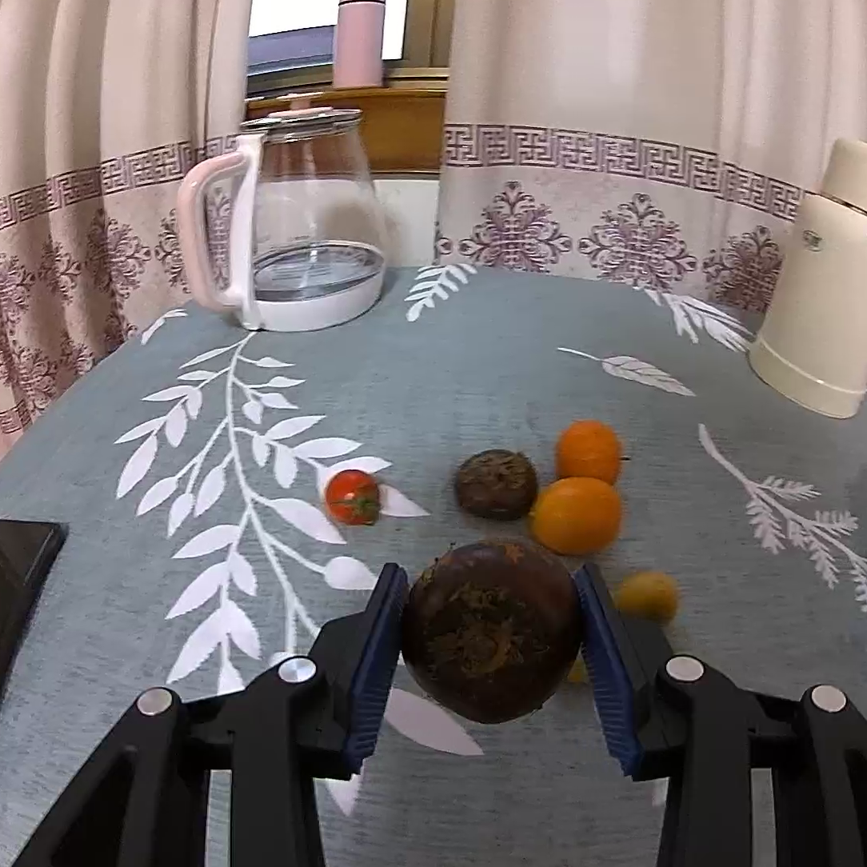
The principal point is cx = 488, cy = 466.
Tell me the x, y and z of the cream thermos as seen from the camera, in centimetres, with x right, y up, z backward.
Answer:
(29.1, 14.1, -31.0)
